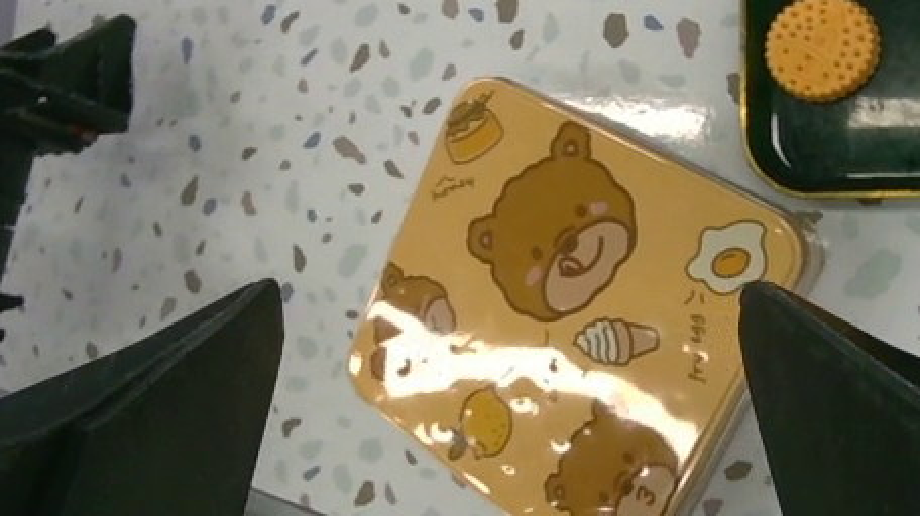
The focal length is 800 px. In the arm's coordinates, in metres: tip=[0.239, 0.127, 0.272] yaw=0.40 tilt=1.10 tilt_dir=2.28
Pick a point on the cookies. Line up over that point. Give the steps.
Cookies: at (822, 45)
Spot straight below the gripper: (802, 307)
Error right in the picture ≈ 0.019 m
Error up in the picture ≈ 0.116 m
Picture right, in the arm's axes = (cos(yaw), sin(yaw)) = (cos(0.40), sin(0.40)) = (0.921, 0.389)
Picture up, in the arm's axes = (-sin(yaw), cos(yaw)) = (-0.389, 0.921)
Move = error right × picture right + error up × picture up = 0.019 × (0.921, 0.389) + 0.116 × (-0.389, 0.921) = (-0.028, 0.114) m
New position = tip + move = (0.239, 0.127) + (-0.028, 0.114) = (0.211, 0.241) m
Length of the move = √((-0.028)² + 0.114²) = 0.117 m
Lined up to begin with (within 0.02 m)? 0.117 ≥ 0.02, so no
